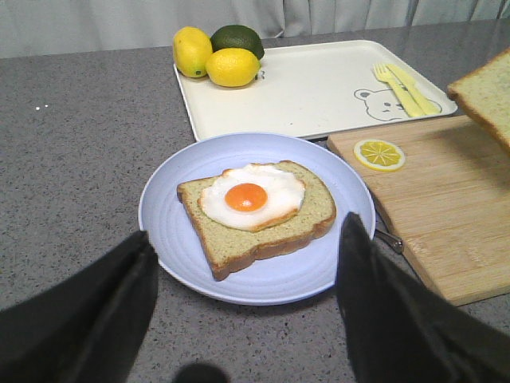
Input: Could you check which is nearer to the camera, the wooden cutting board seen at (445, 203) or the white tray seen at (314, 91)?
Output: It looks like the wooden cutting board is nearer.
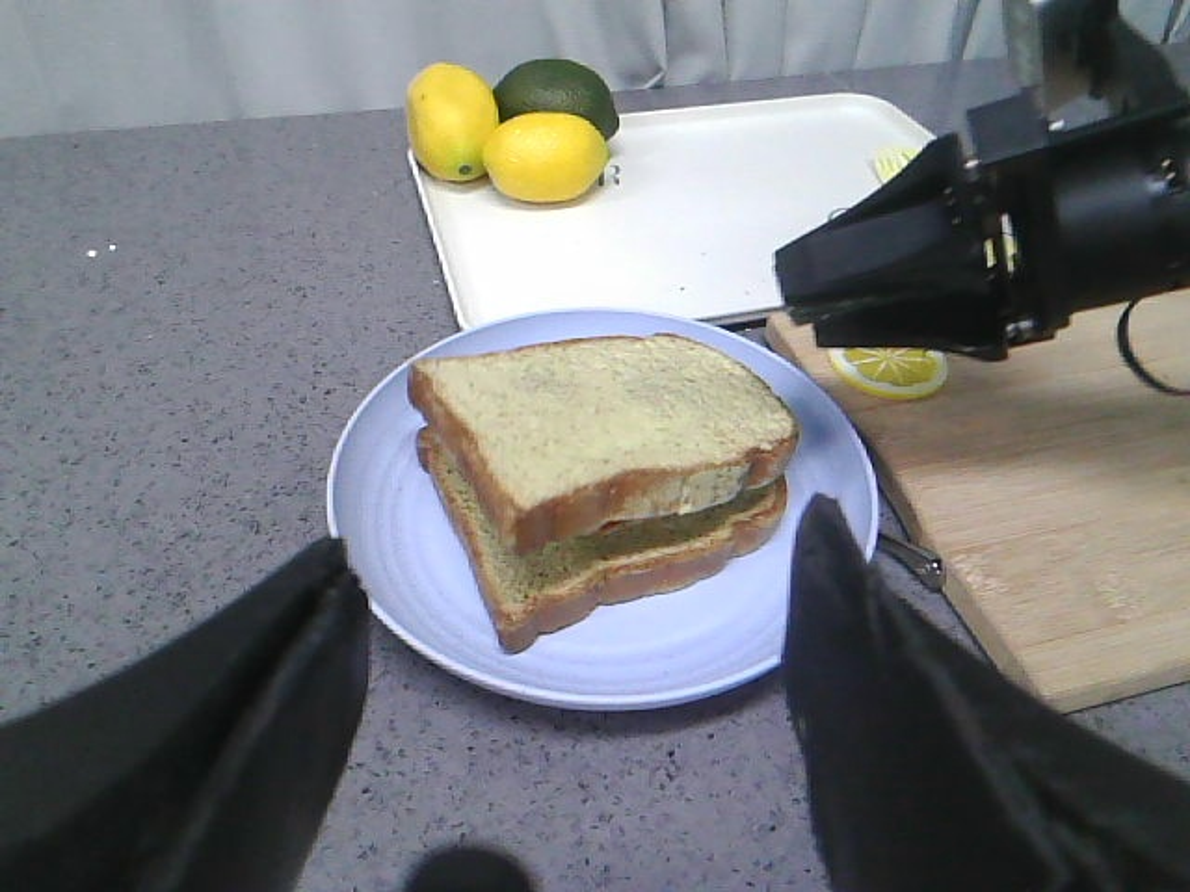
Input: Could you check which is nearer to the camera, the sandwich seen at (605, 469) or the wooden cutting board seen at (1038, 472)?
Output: It looks like the sandwich is nearer.
